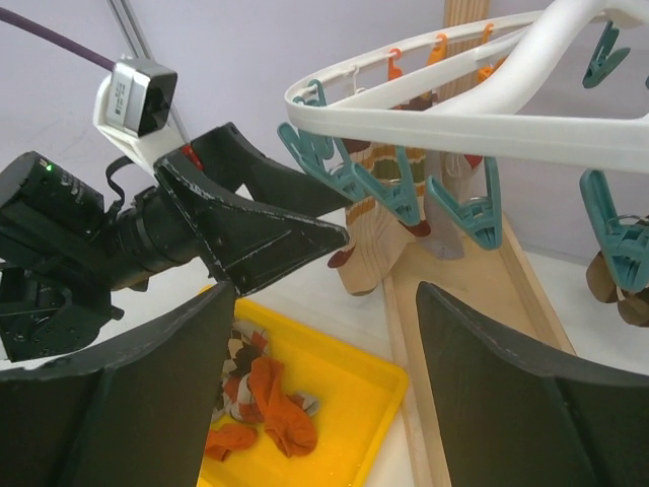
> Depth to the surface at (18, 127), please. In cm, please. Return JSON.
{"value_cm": 70.9}
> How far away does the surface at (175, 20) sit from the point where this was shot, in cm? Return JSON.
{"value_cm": 78.0}
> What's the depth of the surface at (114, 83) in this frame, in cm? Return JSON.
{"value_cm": 22.8}
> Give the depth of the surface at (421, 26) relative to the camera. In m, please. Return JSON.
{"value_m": 0.588}
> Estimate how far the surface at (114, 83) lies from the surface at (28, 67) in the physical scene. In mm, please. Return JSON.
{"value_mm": 662}
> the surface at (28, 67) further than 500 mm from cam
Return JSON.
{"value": true}
